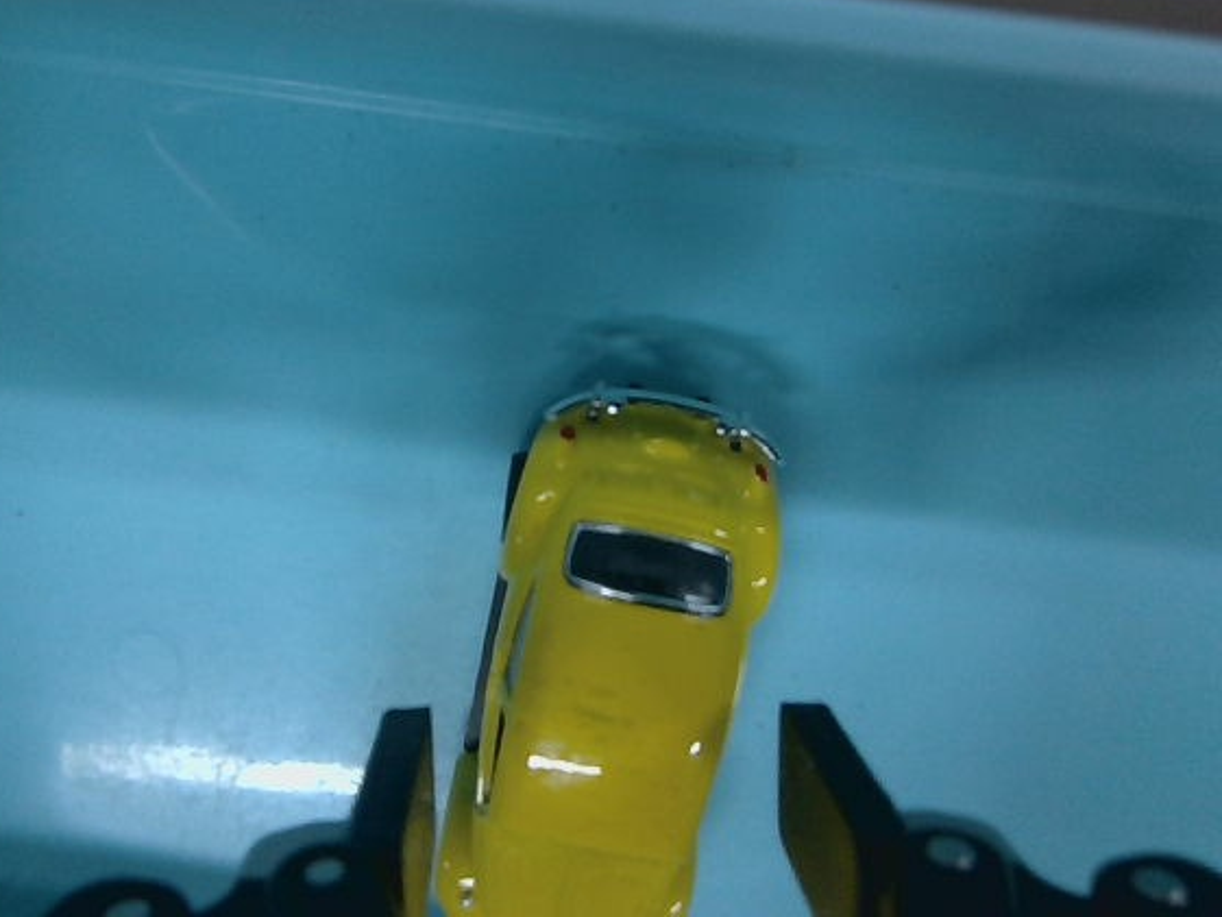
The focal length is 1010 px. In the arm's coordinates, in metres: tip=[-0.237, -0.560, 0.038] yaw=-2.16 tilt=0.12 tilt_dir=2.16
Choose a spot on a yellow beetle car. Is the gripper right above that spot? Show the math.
Yellow beetle car: at (643, 526)
Spot straight below the gripper: (606, 766)
Gap right in the image ≈ 0.006 m
Gap up in the image ≈ 0.038 m
Image right, in the arm's axes = (cos(yaw), sin(yaw)) = (cos(-2.16), sin(-2.16)) = (-0.556, -0.831)
Image up, in the arm's axes = (-sin(yaw), cos(yaw)) = (0.831, -0.556)
Move = gap right · image right + gap up · image up = 0.006 · (-0.556, -0.831) + 0.038 · (0.831, -0.556) = (0.028, -0.026) m
New position = tip + move = (-0.237, -0.560) + (0.028, -0.026) = (-0.209, -0.586) m
Distance to move = √(0.028² + (-0.026)²) = 0.038 m
Lined up (within 0.02 m)? 0.038 ≥ 0.02, so no
